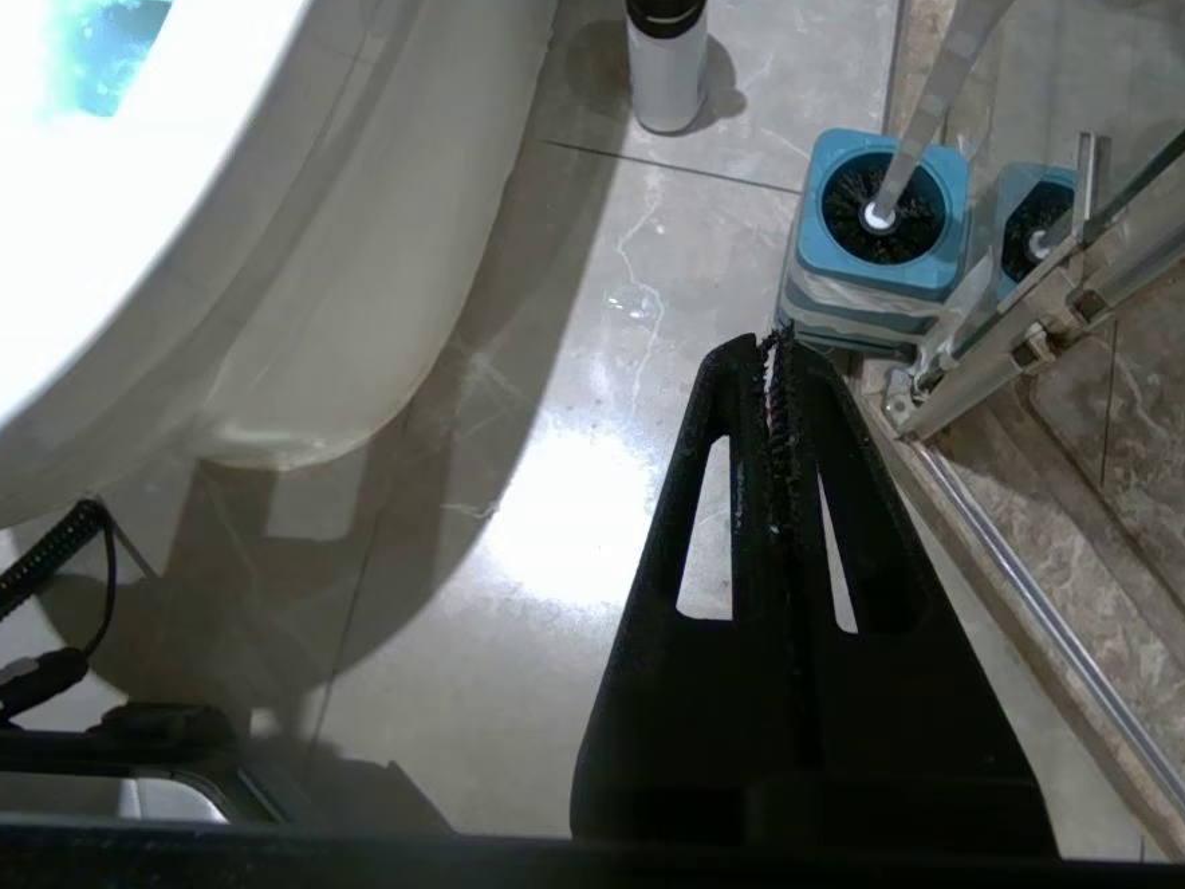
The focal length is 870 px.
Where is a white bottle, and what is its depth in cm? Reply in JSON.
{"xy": [654, 48], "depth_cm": 63.1}
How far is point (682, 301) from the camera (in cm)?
71.2
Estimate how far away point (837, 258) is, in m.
0.532
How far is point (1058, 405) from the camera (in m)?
0.674
